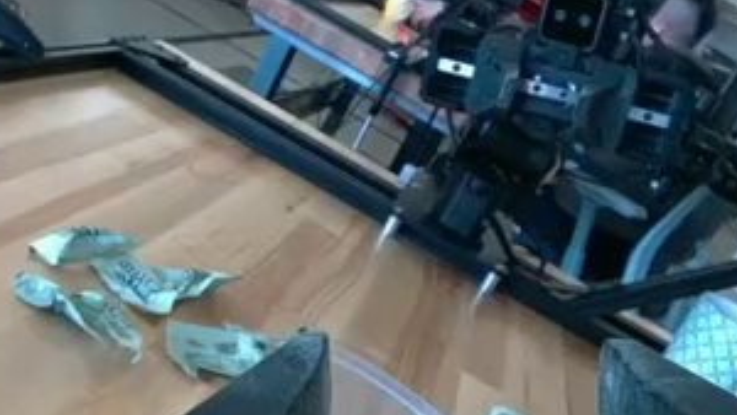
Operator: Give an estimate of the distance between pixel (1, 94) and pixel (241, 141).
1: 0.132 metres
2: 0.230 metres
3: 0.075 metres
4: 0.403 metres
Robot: 2: 0.230 metres
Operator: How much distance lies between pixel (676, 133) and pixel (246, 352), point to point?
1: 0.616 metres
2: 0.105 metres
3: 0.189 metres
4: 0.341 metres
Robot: 4: 0.341 metres
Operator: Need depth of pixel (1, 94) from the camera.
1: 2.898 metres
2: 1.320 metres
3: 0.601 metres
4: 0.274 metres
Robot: 3: 0.601 metres
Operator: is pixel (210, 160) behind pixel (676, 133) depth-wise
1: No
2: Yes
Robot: 2: Yes
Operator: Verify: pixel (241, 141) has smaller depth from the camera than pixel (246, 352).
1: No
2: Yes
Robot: 1: No
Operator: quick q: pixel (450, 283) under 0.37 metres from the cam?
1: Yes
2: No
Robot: 2: No
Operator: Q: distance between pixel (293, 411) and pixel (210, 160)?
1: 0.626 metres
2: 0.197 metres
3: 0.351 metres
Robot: 1: 0.626 metres
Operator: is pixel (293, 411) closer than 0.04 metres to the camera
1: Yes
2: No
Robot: 2: No
